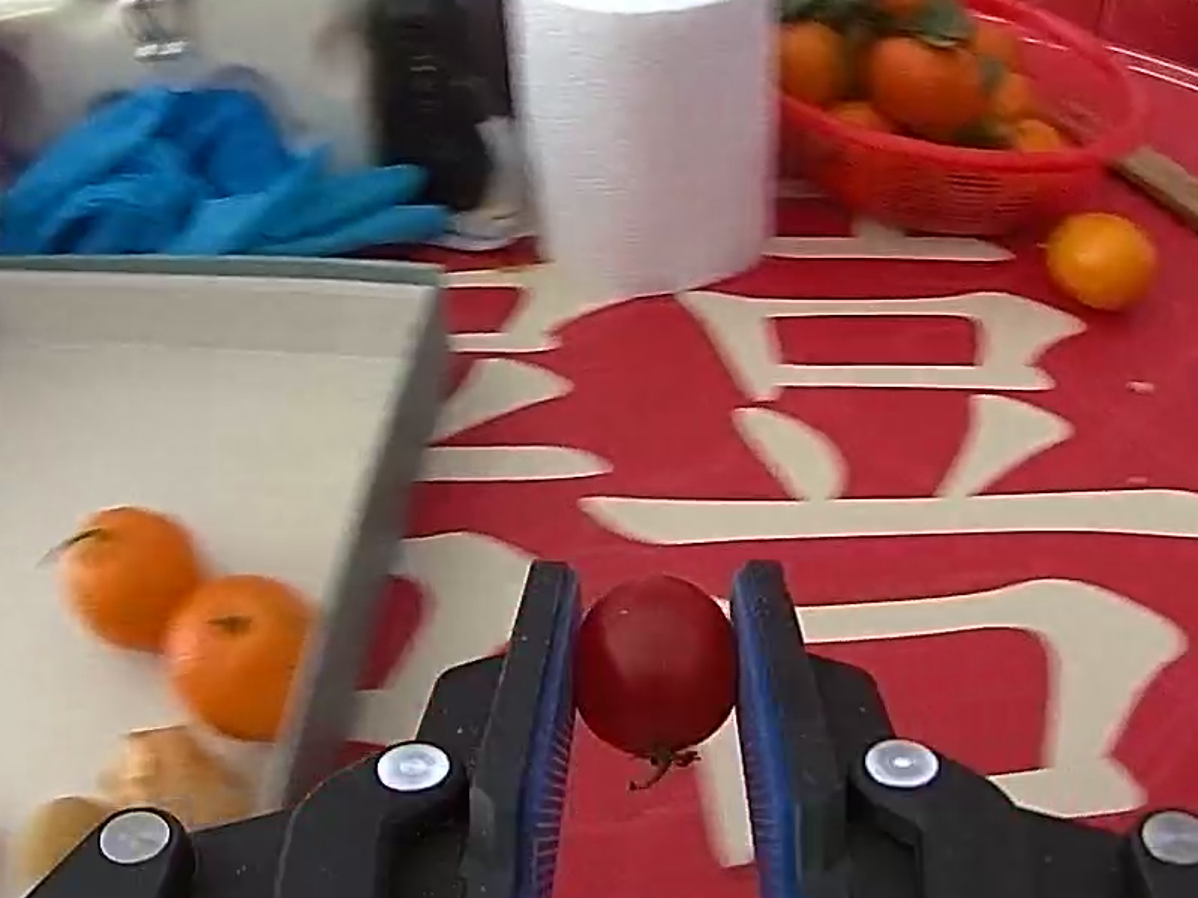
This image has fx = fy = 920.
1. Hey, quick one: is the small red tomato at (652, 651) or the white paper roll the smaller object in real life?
The small red tomato.
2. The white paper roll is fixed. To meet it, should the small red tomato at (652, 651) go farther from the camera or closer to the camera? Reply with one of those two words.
Farther.
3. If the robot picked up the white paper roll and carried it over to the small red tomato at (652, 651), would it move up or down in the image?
Down.
